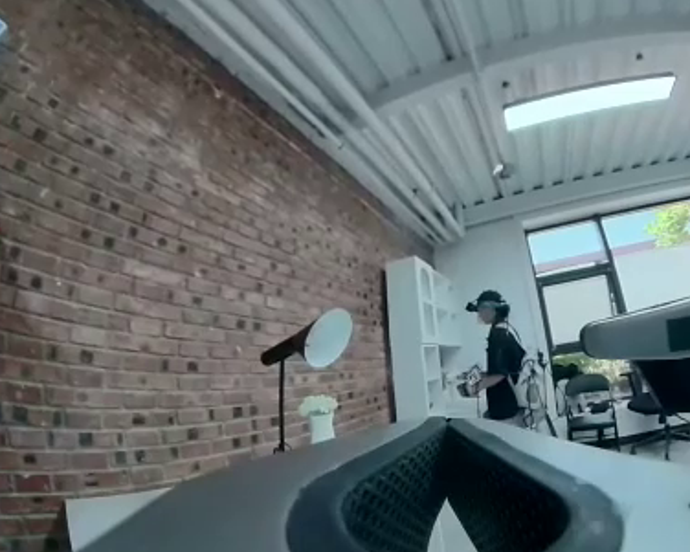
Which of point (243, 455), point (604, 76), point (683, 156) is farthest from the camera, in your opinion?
point (683, 156)

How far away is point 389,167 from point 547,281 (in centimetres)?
217.7

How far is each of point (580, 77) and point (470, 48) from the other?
973mm

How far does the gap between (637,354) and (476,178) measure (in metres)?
2.91

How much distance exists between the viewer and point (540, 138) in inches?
74.09

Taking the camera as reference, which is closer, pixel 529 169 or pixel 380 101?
pixel 380 101

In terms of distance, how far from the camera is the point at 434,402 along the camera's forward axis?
68.14 inches

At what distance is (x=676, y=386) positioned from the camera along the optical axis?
0.288ft

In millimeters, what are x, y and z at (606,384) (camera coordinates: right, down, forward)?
(2218, 993, 1617)

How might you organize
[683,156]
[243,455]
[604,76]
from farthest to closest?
1. [683,156]
2. [604,76]
3. [243,455]

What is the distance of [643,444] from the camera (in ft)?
3.96

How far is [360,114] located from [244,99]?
63.6 cm

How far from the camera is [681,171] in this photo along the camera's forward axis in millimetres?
1456

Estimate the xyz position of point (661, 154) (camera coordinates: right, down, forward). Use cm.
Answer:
(317.4, -139.8, 154.9)

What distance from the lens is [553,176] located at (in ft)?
7.61

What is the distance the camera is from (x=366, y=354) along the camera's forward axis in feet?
5.89

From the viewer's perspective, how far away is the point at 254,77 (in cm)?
139.4

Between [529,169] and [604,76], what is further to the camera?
[529,169]

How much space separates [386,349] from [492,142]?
195.1cm

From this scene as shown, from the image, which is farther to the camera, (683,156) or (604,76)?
(683,156)

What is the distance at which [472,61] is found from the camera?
1214 millimetres

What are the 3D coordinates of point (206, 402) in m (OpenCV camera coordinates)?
(-0.527, 0.446, 0.987)

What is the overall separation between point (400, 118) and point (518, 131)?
1007 millimetres
